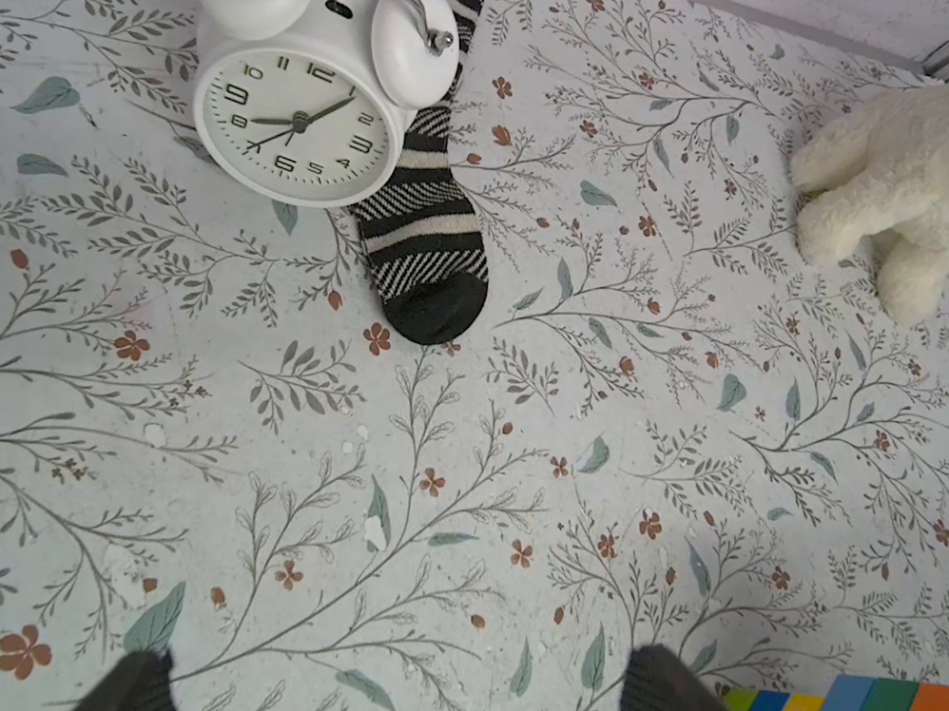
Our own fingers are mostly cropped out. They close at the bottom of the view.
- The gripper needs to line up with the striped sock; what side-to-side move does that take? Measure in centimeters.
- 0.1 cm right.
- Tell me whether the white alarm clock or the dark green long brick is closer to the end effector's fingertips.
- The white alarm clock.
- Depth to the striped sock, please. Measure in centimeters.
- 37.6 cm.
